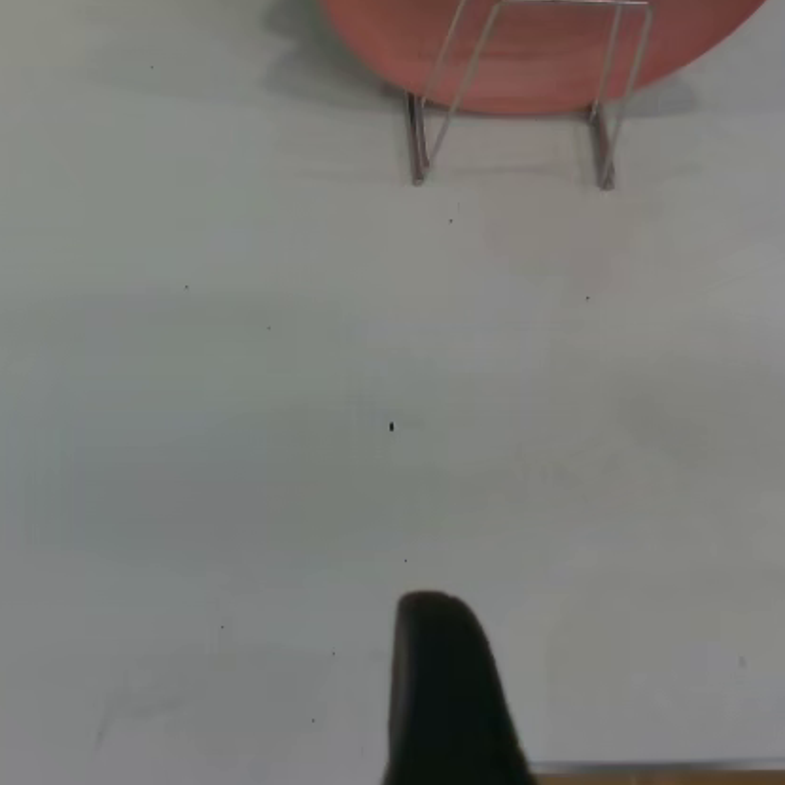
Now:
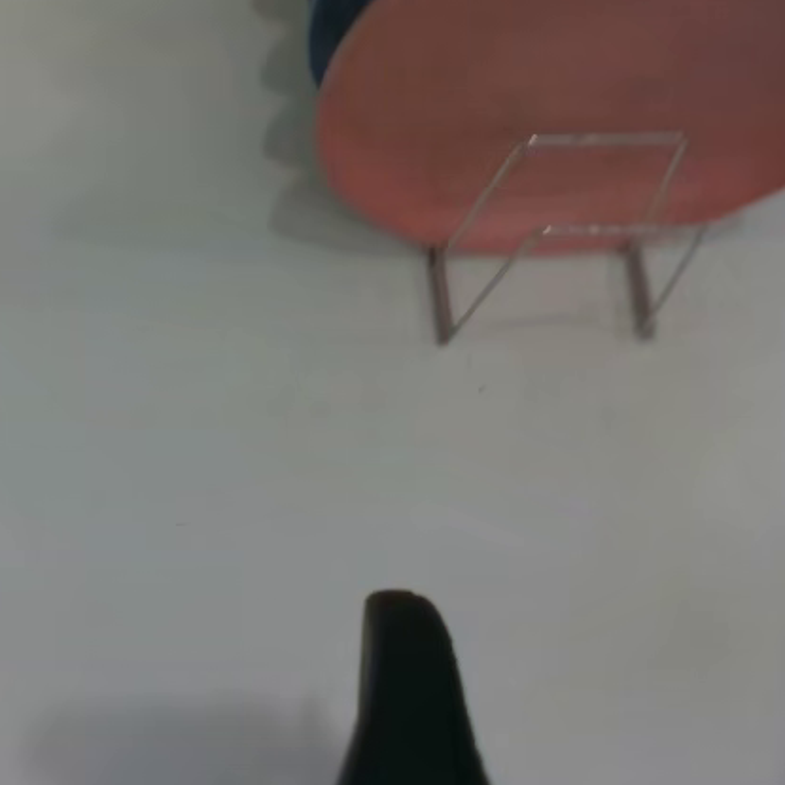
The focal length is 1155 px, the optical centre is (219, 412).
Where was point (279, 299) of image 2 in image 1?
[267, 140]
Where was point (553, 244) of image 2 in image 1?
[523, 105]
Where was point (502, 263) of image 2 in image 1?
[476, 123]
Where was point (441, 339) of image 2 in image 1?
[417, 179]
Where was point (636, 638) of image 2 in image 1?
[593, 440]
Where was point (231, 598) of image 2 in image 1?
[202, 383]
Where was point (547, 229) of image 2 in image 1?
[519, 88]
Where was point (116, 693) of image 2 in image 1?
[83, 457]
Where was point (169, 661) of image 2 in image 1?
[137, 433]
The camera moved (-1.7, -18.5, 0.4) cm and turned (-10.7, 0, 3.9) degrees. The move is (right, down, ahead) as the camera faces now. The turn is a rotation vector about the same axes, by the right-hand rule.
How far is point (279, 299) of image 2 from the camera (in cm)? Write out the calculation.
Match in image 1: (267, 140)
Lens distortion: small
With the camera's turn undone = (267, 140) rotated by (10.7, 0, -3.9) degrees = (243, -104)
Parallax in y = -104 − 299 = -403 px
Pixels from centre = -104 − 412 = -516 px
Depth = (focal length × move down − pixels from centre × move ahead) ÷ parallax = (1155 × (-18.5) − (-516) × 0.4) ÷ (-403) = (-21367.5 − (-206.4)) ÷ (-403) = -21161.1 ÷ (-403) = 52.5 cm
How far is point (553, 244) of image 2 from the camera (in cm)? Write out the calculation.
Match in image 1: (523, 105)
Lens distortion: small
With the camera's turn undone = (523, 105) rotated by (10.7, 0, -3.9) degrees = (514, -163)
Parallax in y = -163 − 244 = -407 px
Pixels from centre = -163 − 412 = -575 px
Depth = (focal length × move down − pixels from centre × move ahead) ÷ parallax = (1155 × (-18.5) − (-575) × 0.4) ÷ (-407) = (-21367.5 − (-230)) ÷ (-407) = -21137.5 ÷ (-407) = 51.9 cm
